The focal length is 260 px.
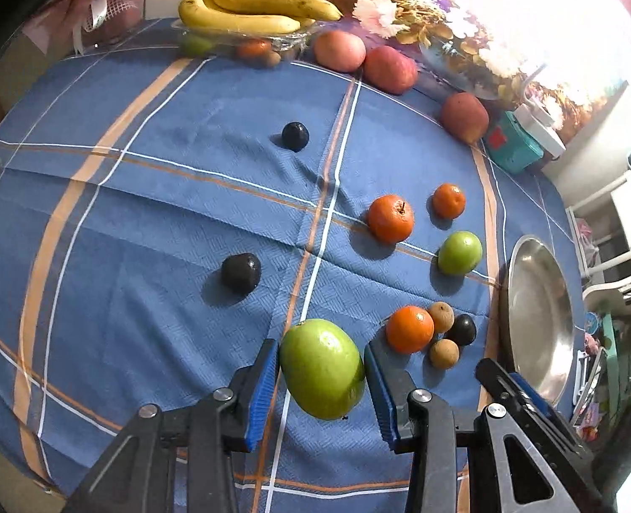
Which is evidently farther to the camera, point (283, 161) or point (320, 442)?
point (283, 161)

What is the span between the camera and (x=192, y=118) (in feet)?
0.676

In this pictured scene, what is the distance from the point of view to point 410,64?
273mm

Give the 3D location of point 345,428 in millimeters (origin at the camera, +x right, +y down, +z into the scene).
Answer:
(21, 121, 153)

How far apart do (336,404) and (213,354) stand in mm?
93

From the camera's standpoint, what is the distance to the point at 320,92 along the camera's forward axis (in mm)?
264

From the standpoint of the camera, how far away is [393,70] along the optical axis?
0.274m

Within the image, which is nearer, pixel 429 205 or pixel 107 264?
pixel 107 264

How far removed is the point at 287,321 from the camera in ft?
0.561

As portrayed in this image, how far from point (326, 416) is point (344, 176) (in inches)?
7.62

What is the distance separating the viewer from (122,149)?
176 millimetres

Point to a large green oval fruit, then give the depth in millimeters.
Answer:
[322,368], 98 millimeters

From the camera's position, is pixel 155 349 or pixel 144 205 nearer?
pixel 155 349

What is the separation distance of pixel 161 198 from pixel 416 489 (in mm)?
221

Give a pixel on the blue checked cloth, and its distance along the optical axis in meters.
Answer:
[145, 216], 0.166 meters

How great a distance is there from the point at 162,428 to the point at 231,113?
0.257 m

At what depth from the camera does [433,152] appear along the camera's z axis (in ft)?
0.924

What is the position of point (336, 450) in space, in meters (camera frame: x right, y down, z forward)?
(0.014, 0.136, 0.144)

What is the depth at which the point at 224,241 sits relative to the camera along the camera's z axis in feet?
0.583
